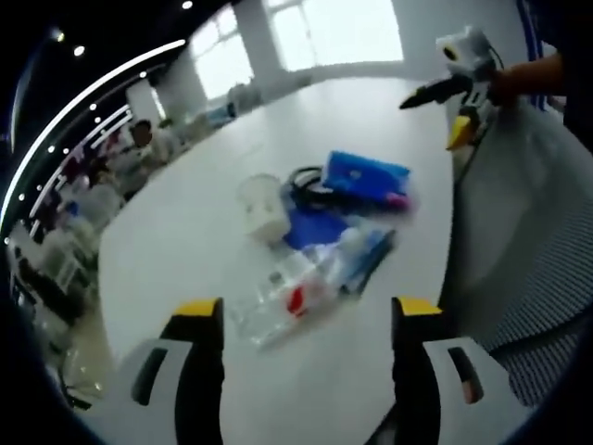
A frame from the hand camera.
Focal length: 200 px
[INFO] deeper object, the spot at (231, 244) vs the spot at (204, 184): The spot at (204, 184).
[INFO] the spot at (372, 57) farther than the spot at (233, 350) by: 1466 mm.
[INFO] true distance the spot at (372, 57) to the spot at (201, 315): 2675 mm.
[INFO] viewer distance to the spot at (195, 235): 366 mm.
[INFO] closer to viewer the spot at (148, 175) vs the spot at (201, 315): The spot at (201, 315).
[INFO] d(the spot at (195, 235), the spot at (148, 175)): 2498 mm.
